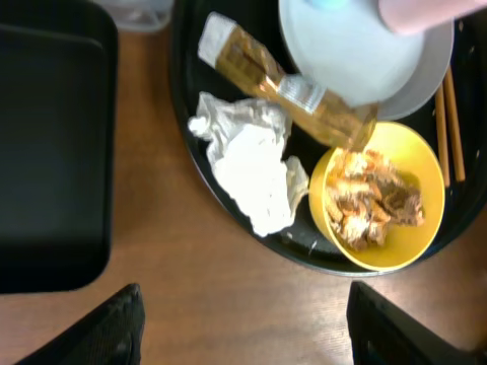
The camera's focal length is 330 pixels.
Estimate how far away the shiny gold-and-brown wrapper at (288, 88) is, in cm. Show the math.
Real size: about 14.3 cm
Opposite edges: (205, 41), (370, 136)
Size in pixels = sqrt((370 - 205)^2 + (136 - 41)^2) = 190 px
Depth = focal length * real size / size in pixels = 330 * 14.3 / 190 = 24.8 cm
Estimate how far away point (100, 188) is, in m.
0.250
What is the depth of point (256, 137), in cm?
24.4
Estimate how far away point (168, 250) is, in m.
0.268
